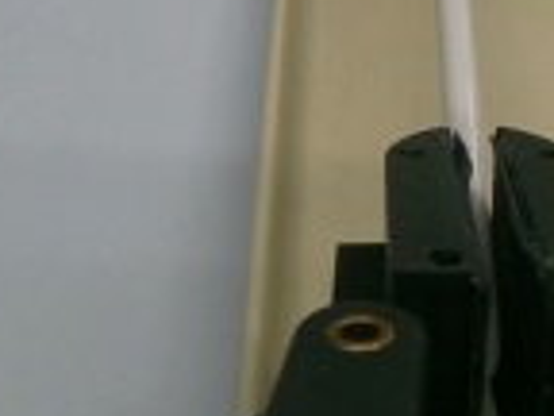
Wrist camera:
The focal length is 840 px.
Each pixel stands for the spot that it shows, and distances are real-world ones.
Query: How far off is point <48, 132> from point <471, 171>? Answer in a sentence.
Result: The Euclidean distance from point <471, 171> to point <48, 132> measures 9.5 cm.
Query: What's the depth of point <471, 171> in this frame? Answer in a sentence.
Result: The depth of point <471, 171> is 10.6 cm.
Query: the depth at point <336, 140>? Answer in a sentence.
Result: From the look of it, point <336, 140> is 16.8 cm from the camera.
